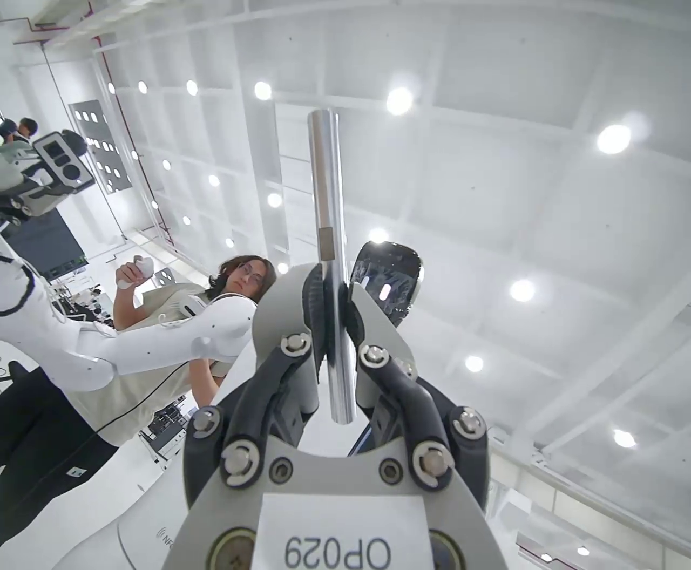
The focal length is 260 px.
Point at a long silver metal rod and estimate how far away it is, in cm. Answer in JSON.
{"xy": [325, 149], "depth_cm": 11.3}
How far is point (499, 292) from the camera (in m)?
3.325
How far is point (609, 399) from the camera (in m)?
2.762
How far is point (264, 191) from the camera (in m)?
5.083
